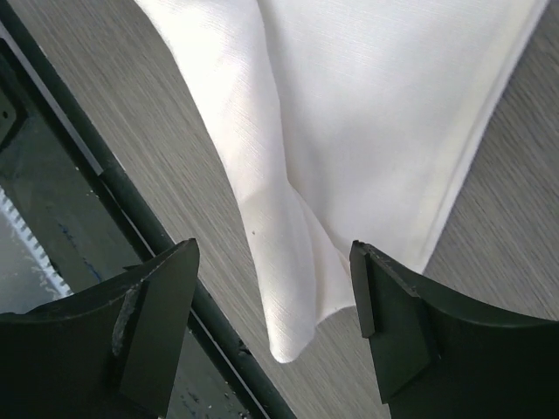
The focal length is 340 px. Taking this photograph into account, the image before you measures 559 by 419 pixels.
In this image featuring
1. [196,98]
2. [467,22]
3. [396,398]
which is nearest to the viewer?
[396,398]

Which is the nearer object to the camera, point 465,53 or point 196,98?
point 465,53

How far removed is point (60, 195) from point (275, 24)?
9.37 inches

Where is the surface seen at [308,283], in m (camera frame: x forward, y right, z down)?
(0.183, 0.015, 0.040)

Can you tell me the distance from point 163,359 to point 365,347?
0.16 m

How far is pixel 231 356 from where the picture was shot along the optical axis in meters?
0.28

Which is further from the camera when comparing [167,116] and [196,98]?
[167,116]

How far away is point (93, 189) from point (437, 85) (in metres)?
0.27

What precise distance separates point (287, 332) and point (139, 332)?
10.3 cm

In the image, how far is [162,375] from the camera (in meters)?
0.11

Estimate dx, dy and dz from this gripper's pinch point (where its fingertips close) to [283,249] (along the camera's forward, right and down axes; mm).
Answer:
(23, 4, 2)

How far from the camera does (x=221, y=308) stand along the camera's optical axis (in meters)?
0.27

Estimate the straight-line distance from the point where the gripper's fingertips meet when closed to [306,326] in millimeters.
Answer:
59

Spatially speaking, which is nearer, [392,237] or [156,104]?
[392,237]

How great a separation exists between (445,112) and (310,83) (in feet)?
0.24

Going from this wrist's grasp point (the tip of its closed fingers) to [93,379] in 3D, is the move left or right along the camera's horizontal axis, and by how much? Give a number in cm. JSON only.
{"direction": "left", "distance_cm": 3.6}

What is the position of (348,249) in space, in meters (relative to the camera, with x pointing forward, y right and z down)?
(0.211, 0.042, 0.025)

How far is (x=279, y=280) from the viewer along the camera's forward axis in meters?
0.17

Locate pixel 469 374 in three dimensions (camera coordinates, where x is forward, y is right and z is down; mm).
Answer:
(60, 34, 29)

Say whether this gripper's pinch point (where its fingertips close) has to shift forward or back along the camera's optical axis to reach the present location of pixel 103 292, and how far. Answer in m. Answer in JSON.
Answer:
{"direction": "back", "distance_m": 0.063}

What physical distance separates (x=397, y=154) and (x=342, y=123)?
3.4 cm

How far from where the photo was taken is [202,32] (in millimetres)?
175

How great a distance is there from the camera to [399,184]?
0.618ft

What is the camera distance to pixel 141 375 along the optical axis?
3.61 inches

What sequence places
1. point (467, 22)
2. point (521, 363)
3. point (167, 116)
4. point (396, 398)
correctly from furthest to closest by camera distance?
point (167, 116) > point (467, 22) > point (396, 398) > point (521, 363)

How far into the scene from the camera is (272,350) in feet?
0.61

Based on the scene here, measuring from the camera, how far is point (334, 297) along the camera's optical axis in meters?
0.20
